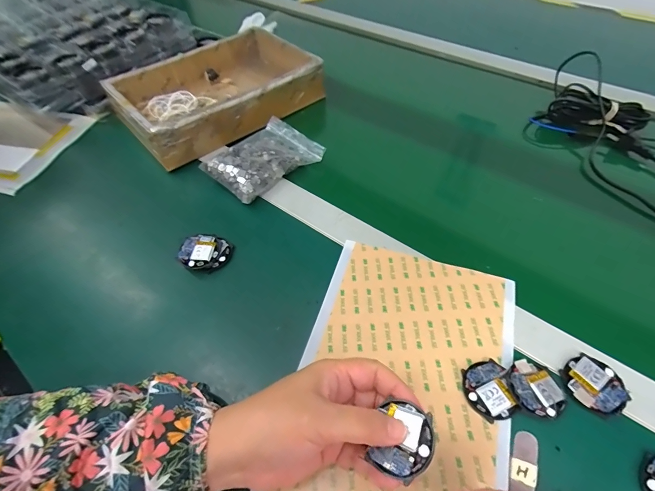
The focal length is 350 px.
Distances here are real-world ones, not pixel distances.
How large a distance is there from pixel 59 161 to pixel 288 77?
364 millimetres

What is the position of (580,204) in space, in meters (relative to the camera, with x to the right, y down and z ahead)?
(0.566, -0.091, 0.778)

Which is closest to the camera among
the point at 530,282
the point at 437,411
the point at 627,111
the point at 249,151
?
the point at 437,411

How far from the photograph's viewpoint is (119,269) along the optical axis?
374 millimetres

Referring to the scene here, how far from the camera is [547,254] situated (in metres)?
0.84

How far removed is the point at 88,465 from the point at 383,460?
177mm

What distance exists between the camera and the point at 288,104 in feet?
1.72

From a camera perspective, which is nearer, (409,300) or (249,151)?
(409,300)

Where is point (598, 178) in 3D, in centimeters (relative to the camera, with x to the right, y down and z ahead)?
(34.9, -8.6, 44.8)

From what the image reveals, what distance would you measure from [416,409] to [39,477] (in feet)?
0.75

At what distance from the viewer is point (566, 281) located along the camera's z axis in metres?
0.81

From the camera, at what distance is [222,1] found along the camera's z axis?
3.173ft

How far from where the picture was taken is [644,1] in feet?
5.47

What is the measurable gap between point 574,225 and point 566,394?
65.7cm

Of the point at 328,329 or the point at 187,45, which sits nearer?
the point at 328,329

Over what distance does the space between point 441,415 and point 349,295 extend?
12.6 cm

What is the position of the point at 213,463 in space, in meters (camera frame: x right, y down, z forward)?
(-0.067, 0.128, 0.204)

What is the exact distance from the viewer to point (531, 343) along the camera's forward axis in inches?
12.00

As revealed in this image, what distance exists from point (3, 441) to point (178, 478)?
112 millimetres

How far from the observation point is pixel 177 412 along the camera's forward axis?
0.21 meters

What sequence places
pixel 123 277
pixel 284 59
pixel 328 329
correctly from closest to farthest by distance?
1. pixel 328 329
2. pixel 123 277
3. pixel 284 59

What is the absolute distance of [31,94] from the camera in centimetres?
54.1

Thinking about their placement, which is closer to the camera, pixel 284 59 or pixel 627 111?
pixel 627 111
